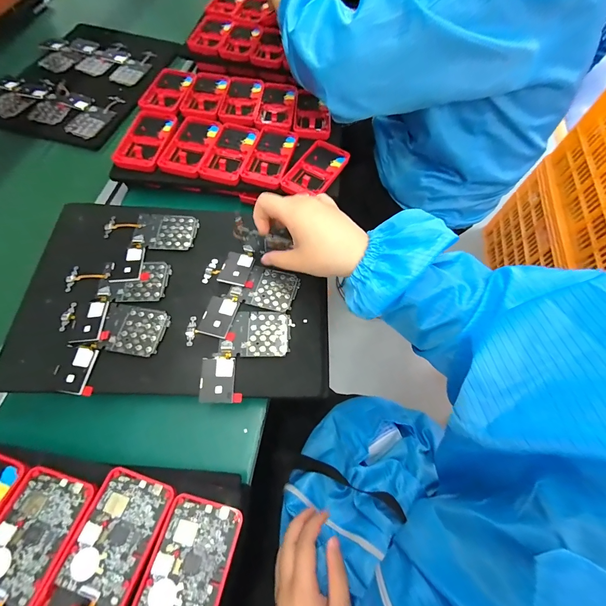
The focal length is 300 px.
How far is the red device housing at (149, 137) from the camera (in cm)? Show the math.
Edge pixels: (158, 113), (128, 170)
True size: about 10.2 cm
Size in pixels = sqrt((158 - 128)^2 + (170 - 113)^2) = 64 px
Depth = focal length * true size / size in pixels = 300 * 10.2 / 64 = 47.8 cm
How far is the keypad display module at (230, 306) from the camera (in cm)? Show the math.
Edge pixels: (196, 329), (299, 285)
True size: about 13.2 cm
Size in pixels = sqrt((299 - 196)^2 + (329 - 285)^2) = 112 px
Depth = focal length * true size / size in pixels = 300 * 13.2 / 112 = 35.4 cm
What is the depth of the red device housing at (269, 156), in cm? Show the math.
Edge pixels: (282, 132), (257, 187)
True size: about 9.5 cm
Size in pixels = sqrt((282 - 257)^2 + (187 - 132)^2) = 60 px
Depth = focal length * true size / size in pixels = 300 * 9.5 / 60 = 47.5 cm
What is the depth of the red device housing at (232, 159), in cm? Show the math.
Edge pixels: (242, 126), (217, 184)
True size: about 9.9 cm
Size in pixels = sqrt((242 - 217)^2 + (184 - 126)^2) = 63 px
Depth = focal length * true size / size in pixels = 300 * 9.9 / 63 = 47.1 cm
